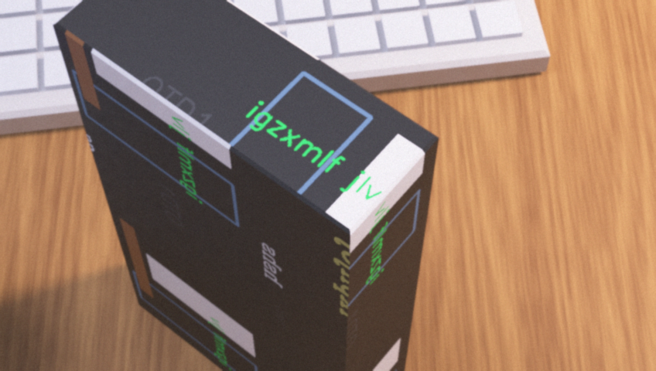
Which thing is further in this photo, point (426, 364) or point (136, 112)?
point (426, 364)

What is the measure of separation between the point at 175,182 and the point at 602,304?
0.616 feet

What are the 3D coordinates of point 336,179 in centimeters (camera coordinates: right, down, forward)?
(0.2, -0.1, 27.6)

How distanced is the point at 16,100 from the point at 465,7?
17.9 cm

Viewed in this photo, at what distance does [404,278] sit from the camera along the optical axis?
0.333 metres

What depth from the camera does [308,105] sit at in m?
0.287

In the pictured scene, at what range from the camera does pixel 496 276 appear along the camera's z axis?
0.445 metres

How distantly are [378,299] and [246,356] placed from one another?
0.085 m

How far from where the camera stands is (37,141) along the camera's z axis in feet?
1.557

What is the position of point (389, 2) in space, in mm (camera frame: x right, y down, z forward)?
(25, -73, 489)

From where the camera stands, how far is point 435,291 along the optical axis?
1.451ft

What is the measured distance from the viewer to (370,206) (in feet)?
0.895

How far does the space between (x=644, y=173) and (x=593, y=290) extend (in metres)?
0.055

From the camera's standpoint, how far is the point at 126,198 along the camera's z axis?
35.9 centimetres

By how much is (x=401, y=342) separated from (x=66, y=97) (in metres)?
0.174

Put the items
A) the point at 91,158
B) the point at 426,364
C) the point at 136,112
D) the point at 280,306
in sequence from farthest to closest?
the point at 91,158 → the point at 426,364 → the point at 280,306 → the point at 136,112

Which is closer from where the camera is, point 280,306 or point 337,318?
point 337,318

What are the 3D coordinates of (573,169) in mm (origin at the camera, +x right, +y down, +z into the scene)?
(94, -6, 469)

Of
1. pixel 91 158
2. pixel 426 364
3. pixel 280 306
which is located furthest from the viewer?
pixel 91 158

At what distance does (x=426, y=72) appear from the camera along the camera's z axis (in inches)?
18.84

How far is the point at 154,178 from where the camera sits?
33.0cm

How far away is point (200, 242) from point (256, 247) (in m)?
0.032
